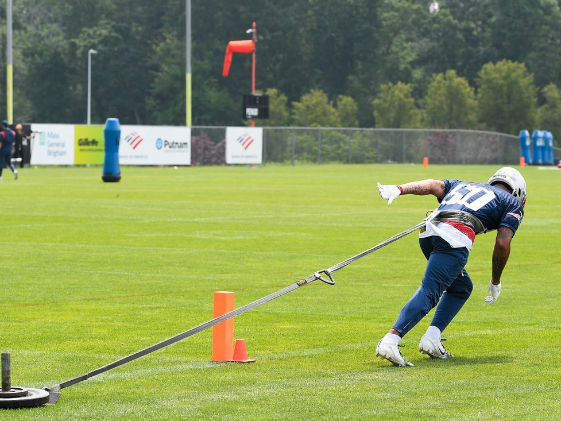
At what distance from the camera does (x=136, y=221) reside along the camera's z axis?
24113 millimetres

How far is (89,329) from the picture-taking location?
425 inches

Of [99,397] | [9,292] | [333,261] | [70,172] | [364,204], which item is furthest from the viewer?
[70,172]

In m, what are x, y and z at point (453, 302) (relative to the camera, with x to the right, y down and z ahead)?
(1.36, 0.72, 9.63)

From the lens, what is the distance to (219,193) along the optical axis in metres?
35.6

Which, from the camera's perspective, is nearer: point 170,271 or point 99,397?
point 99,397

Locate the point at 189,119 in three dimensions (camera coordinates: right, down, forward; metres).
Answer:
(-4.78, -4.78, 64.58)

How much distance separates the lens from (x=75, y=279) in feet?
48.1

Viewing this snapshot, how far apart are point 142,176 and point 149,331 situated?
37.5 m

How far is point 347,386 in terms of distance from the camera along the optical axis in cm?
815

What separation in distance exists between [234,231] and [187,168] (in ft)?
124

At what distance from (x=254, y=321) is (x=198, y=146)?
51521 mm

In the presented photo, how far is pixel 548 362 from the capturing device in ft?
30.1

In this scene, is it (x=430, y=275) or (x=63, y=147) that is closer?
(x=430, y=275)

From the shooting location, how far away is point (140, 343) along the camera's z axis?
32.9ft

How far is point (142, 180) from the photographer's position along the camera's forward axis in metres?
44.0

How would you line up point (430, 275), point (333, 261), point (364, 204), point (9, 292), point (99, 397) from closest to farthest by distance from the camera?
point (99, 397) → point (430, 275) → point (9, 292) → point (333, 261) → point (364, 204)

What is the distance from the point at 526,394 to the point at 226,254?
10.3 meters

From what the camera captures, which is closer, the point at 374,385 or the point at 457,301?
the point at 374,385

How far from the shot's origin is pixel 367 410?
735 centimetres

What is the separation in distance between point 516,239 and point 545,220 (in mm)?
4913

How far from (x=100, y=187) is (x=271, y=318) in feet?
88.6

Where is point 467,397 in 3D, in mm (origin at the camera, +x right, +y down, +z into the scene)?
(1179, 1183, 7766)
